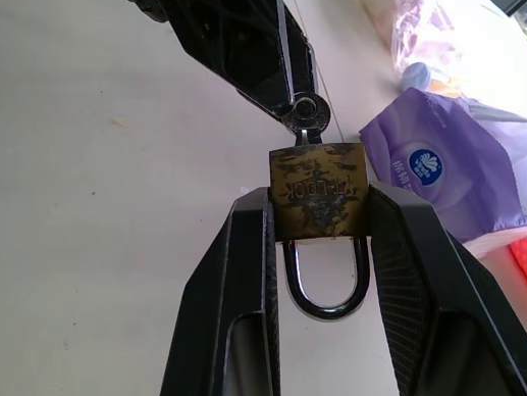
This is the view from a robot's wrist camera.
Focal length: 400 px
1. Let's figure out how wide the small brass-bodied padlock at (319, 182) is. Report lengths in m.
Roughly 0.023 m
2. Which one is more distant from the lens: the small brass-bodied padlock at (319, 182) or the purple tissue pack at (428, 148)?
The purple tissue pack
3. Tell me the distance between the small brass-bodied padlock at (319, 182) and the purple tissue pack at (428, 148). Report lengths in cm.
Roughly 19.4 cm
